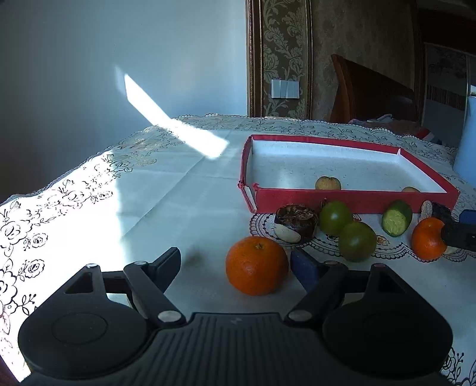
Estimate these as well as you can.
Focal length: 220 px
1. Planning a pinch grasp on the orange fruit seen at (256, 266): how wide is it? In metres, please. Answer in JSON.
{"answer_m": 0.041}
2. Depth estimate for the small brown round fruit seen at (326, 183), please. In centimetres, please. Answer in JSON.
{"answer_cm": 23.3}
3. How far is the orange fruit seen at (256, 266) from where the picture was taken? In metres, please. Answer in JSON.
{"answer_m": 0.131}
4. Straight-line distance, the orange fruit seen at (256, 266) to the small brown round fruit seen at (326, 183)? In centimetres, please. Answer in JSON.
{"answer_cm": 14.7}
